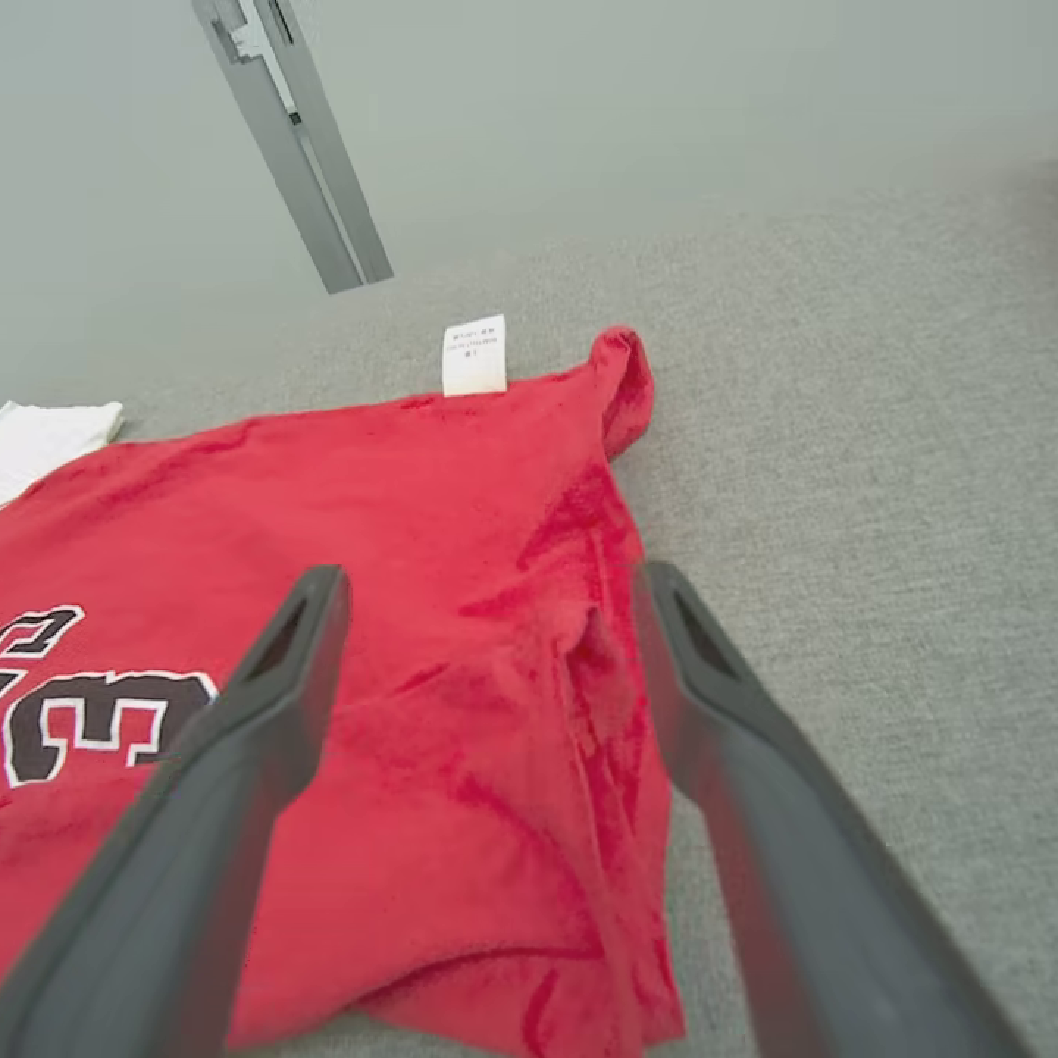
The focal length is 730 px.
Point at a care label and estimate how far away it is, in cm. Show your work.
Pixel: (472, 340)
Endpoints: (473, 323), (474, 393)
Apparent size = sqrt((474 - 473)^2 + (393 - 323)^2) = 70 px
Physical size: about 2.9 cm
Depth = focal length * physical size / apparent size = 730 * 2.9 / 70 = 30.2 cm
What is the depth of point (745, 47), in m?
0.617
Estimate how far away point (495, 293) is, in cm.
37.9
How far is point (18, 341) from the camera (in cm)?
85.2
